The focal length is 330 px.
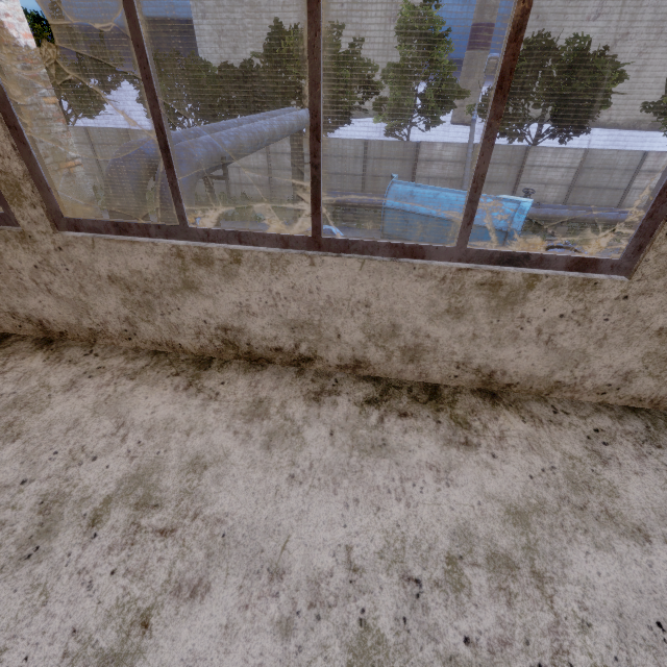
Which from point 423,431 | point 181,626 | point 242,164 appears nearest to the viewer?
point 181,626

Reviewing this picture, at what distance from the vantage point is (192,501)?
1.50 metres

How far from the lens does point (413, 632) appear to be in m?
1.16

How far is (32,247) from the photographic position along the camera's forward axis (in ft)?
6.44

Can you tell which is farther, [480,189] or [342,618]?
[480,189]

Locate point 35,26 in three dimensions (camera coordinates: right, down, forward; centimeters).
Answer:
(-1706, -1760, 1912)

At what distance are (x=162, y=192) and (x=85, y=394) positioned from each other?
13.6 feet

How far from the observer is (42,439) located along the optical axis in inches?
68.5

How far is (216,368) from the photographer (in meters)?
2.20

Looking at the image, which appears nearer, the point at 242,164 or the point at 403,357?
the point at 403,357

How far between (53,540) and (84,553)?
0.16 meters

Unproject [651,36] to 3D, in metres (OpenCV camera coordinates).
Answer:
(55.43, -51.62, 58.06)

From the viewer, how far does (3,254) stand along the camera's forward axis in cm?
203

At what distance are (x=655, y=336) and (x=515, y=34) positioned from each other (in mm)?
1568

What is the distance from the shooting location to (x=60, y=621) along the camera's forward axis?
1.16 meters

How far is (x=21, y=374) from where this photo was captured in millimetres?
2111

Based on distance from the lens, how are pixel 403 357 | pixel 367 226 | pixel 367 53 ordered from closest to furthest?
pixel 403 357 → pixel 367 226 → pixel 367 53

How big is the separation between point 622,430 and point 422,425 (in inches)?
43.9

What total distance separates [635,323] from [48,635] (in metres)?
2.77

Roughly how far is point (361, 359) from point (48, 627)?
1721 mm

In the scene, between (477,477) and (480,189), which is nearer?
(480,189)

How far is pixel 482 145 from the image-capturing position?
1.36m

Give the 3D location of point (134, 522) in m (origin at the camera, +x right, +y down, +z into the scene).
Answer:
(-0.85, 0.81, 1.42)
